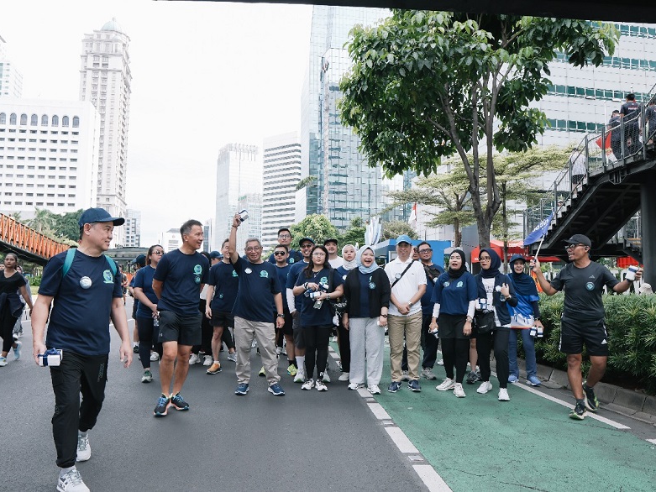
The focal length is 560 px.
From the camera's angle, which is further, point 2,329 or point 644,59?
point 644,59

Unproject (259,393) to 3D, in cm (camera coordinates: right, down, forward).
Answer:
(-89, 189, 713)

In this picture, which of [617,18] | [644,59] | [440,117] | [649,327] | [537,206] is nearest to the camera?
[617,18]

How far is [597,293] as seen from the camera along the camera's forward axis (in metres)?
6.16

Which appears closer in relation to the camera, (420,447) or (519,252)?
(420,447)

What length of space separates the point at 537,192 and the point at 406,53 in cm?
2371

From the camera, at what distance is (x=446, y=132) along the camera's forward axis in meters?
11.9

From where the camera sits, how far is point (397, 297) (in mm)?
7855

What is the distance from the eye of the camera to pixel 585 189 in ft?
49.3

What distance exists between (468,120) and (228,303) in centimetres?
692

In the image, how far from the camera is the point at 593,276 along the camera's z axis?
6.17 metres

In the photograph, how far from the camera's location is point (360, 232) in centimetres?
7127

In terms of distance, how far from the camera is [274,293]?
23.8 feet

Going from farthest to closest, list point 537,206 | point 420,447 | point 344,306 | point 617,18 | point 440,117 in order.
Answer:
point 537,206, point 440,117, point 344,306, point 420,447, point 617,18

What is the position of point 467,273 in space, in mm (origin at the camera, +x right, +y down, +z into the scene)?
(1913, 375, 7701)

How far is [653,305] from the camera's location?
6359mm

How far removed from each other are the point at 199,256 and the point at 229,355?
4524 mm

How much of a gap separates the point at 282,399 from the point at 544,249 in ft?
45.6

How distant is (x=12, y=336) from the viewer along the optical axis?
8.91 metres

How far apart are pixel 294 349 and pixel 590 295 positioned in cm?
429

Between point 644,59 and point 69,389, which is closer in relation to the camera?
point 69,389

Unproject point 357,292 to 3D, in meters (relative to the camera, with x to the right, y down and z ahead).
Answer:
(0.39, 0.63, 7.51)

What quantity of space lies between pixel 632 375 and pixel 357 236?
6400 cm
